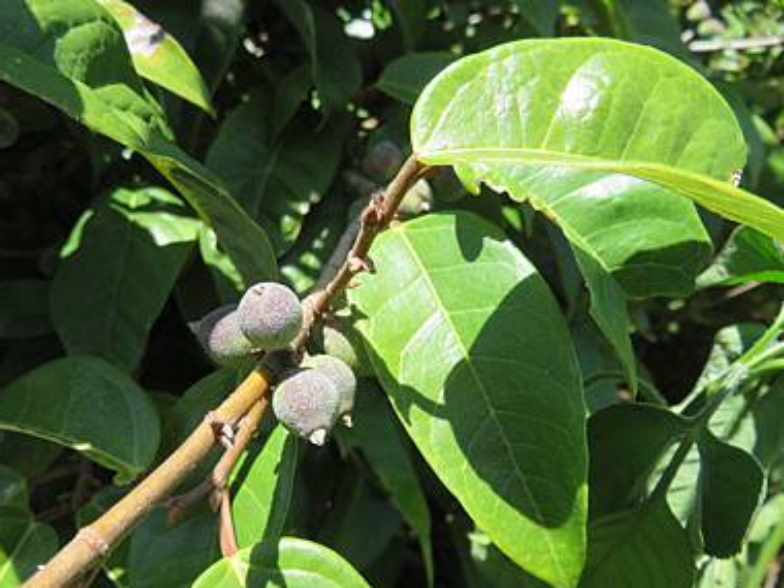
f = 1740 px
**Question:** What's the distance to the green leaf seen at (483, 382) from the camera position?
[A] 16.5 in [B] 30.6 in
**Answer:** [A]

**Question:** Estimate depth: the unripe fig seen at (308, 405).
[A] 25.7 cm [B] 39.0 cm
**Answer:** [B]

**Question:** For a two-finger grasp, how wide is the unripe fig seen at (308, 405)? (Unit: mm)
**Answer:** 15 mm

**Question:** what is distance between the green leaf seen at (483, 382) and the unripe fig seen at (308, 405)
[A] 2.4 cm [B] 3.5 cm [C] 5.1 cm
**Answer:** [C]

